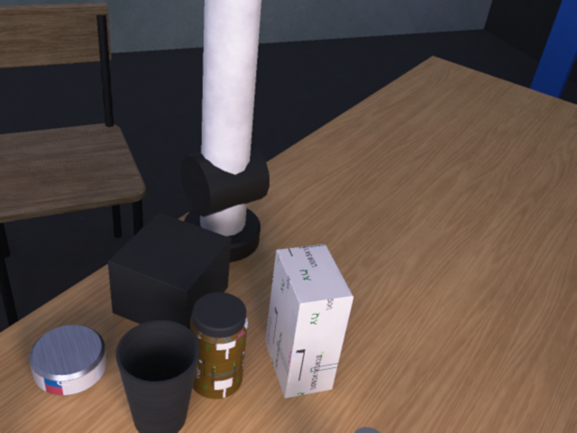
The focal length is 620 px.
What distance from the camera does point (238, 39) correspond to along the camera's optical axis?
75.0 centimetres

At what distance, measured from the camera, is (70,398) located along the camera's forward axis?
719 millimetres

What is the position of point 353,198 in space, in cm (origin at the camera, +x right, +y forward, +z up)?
(11.7, 110.9, 3.3)

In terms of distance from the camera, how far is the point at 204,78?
0.80 metres

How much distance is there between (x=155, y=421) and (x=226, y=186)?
0.33m

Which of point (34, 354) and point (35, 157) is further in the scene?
point (35, 157)

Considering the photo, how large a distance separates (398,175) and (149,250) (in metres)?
0.56

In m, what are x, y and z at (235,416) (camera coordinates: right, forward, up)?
(-0.062, 0.723, -0.233)

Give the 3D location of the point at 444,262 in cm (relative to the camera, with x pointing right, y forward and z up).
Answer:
(24.8, 98.9, -7.4)

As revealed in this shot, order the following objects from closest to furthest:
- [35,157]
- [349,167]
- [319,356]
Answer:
[319,356] → [349,167] → [35,157]

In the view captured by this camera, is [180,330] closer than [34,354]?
Yes

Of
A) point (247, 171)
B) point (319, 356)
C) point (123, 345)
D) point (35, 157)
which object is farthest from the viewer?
point (35, 157)

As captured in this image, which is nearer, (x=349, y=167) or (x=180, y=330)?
(x=180, y=330)

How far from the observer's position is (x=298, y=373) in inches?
28.66

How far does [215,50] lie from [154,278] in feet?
0.95

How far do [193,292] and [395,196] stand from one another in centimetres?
49.4

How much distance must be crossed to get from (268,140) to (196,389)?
2287 millimetres

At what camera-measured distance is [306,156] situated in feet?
3.96

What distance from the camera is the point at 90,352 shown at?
0.73m

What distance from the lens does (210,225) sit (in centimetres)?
92.3

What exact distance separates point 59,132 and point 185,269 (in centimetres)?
134.0

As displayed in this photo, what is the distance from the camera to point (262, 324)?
2.766 feet

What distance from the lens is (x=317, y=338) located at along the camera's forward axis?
69.8cm
